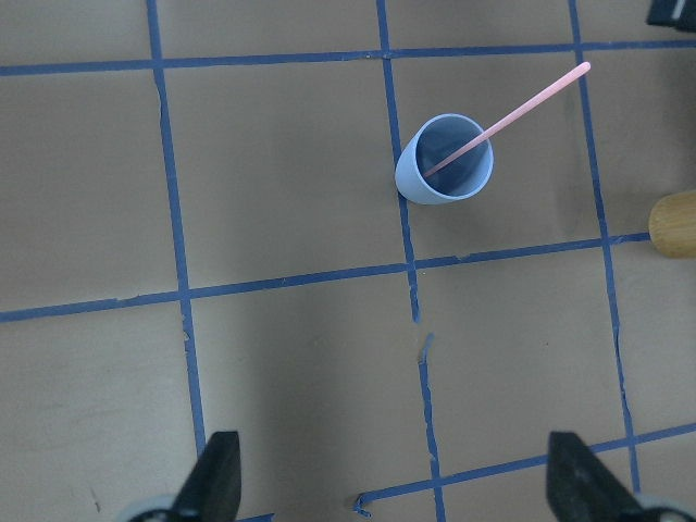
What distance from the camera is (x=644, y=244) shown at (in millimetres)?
616

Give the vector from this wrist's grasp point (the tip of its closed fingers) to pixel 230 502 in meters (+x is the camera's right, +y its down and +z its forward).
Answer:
(-0.045, 0.007, -0.025)

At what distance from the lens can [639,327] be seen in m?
0.610

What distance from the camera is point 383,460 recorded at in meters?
0.545

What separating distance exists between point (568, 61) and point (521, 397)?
40.4 centimetres

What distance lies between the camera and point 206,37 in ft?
1.738

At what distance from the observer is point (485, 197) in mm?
580

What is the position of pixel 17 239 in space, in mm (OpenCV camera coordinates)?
(-323, -23, 487)

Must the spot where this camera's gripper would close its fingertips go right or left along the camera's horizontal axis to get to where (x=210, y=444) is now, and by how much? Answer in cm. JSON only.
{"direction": "left", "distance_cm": 5.0}

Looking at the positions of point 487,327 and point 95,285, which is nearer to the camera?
point 95,285

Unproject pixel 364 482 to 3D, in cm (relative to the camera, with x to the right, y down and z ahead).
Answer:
(1.5, 23.5, 54.0)

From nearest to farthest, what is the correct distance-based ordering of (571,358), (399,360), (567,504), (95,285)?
(567,504) < (95,285) < (399,360) < (571,358)

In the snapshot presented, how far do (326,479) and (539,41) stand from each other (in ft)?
1.829

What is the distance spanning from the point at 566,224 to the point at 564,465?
0.515m

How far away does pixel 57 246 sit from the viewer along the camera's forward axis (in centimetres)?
49.4

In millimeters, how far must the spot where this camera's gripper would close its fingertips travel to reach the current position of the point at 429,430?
422

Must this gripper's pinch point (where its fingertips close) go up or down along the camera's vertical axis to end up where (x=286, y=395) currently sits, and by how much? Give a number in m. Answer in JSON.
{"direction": "down", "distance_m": 0.081}

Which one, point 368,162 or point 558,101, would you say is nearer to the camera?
point 368,162

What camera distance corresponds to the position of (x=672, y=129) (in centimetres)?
63.1

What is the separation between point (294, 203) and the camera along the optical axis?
539 millimetres

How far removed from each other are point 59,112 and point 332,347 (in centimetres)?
36.3

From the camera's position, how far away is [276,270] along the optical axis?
53.3 cm

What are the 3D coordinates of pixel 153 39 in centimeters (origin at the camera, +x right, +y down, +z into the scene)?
(-20.3, -23.1, 52.0)

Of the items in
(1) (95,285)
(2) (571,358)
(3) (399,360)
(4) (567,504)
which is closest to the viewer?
(4) (567,504)

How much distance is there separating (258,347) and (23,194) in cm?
27.4

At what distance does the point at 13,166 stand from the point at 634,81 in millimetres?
706

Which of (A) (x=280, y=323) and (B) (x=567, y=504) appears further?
(A) (x=280, y=323)
